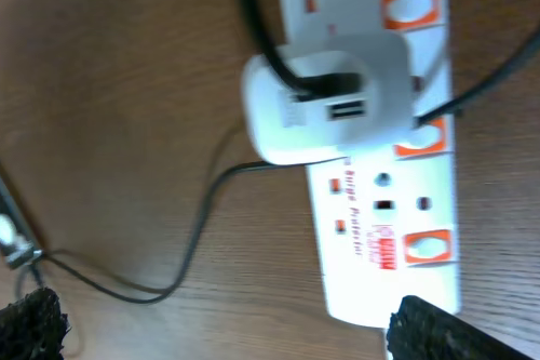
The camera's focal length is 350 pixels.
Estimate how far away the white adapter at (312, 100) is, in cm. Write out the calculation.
Physical size ~ 6.6 cm
Opposite edges: (245, 112), (410, 85)
Size in pixels = sqrt((410 - 245)**2 + (112 - 85)**2) = 167 px
Distance from the camera = focal length * physical size / size in pixels = 350 * 6.6 / 167 = 13.8 cm
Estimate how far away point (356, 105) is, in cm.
13.1
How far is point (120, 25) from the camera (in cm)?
24.1
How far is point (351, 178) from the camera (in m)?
0.173
